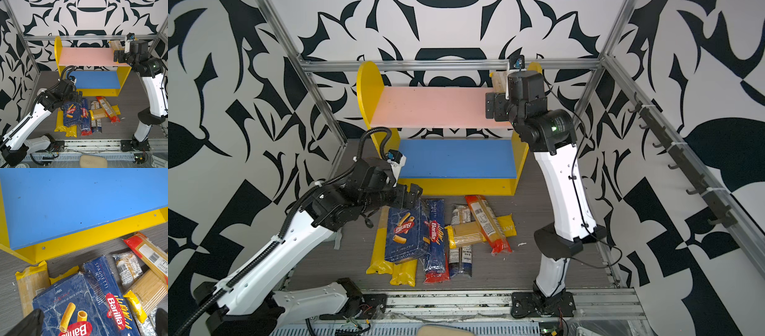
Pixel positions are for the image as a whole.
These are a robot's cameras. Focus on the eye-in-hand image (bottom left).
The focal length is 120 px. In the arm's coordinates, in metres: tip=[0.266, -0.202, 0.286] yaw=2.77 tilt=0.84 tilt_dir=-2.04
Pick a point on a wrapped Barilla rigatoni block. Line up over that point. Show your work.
Wrapped Barilla rigatoni block: pixel (76, 321)
Spot straight below the gripper: (87, 305)
Offset right in the image ≈ -0.023 m
Offset up in the image ≈ -0.030 m
Image right, in the arm's axes = (cos(yaw), sin(yaw)) = (cos(2.77), sin(2.77)) = (-0.932, 0.363)
Image up, in the arm's axes = (-sin(yaw), cos(yaw)) = (-0.363, -0.932)
Move = offset right × image right + offset up × image up = -0.023 × (-0.932, 0.363) + (-0.030) × (-0.363, -0.932) = (0.032, 0.020) m
New position = tip + move = (0.266, -0.202) + (0.032, 0.020) = (0.298, -0.182) m
Distance to move = √(0.032² + 0.020²) = 0.038 m
Lined up to begin with (within 0.02 m)? 0.038 ≥ 0.02, so no
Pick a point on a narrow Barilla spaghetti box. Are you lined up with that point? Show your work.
Narrow Barilla spaghetti box: pixel (108, 294)
Spot straight below the gripper: (87, 305)
Offset right in the image ≈ 0.056 m
Offset up in the image ≈ 0.021 m
Image right, in the arm's axes = (cos(yaw), sin(yaw)) = (cos(2.77), sin(2.77)) = (-0.932, 0.363)
Image up, in the arm's axes = (-sin(yaw), cos(yaw)) = (-0.363, -0.932)
Move = offset right × image right + offset up × image up = 0.056 × (-0.932, 0.363) + 0.021 × (-0.363, -0.932) = (-0.060, 0.001) m
New position = tip + move = (0.266, -0.202) + (-0.060, 0.001) = (0.206, -0.201) m
Distance to move = √((-0.060)² + 0.001²) = 0.060 m
Lined up (within 0.02 m)? 0.060 ≥ 0.02, so no
